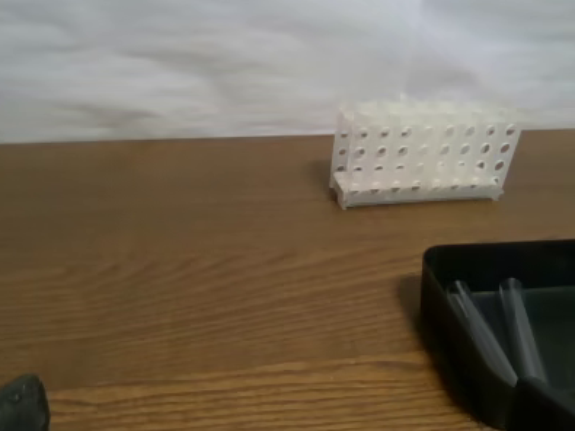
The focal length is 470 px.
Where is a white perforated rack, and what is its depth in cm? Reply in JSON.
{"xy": [418, 150], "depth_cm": 46.1}
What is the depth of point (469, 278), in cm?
36.1
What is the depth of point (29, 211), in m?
0.452
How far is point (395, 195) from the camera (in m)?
0.484
